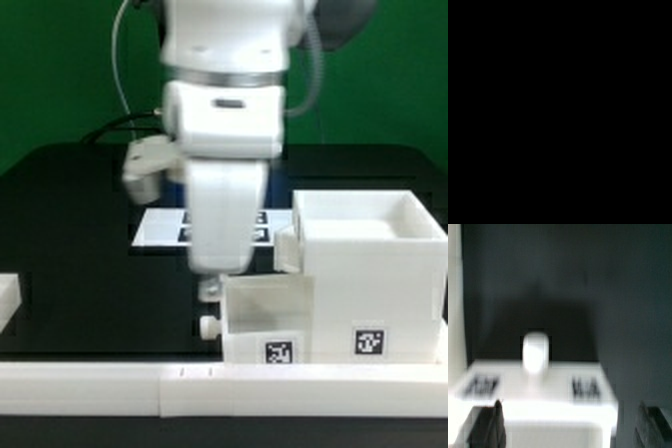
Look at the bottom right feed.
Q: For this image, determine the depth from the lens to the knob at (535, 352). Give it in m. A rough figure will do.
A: 0.12 m
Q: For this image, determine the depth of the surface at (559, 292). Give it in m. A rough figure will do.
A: 0.13 m
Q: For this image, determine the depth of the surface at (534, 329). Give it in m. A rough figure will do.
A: 0.14 m
